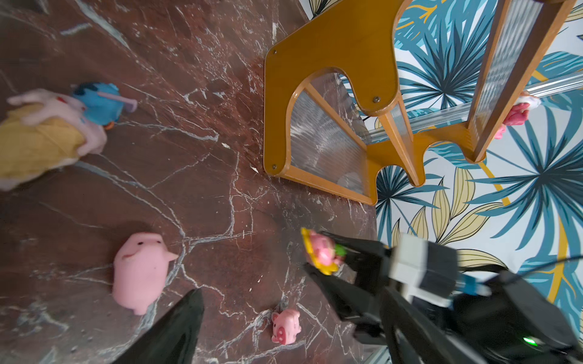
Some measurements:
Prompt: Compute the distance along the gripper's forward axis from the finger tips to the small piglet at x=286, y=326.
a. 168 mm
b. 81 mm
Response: b

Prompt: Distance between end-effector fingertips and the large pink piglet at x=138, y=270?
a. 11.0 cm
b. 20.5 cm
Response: a

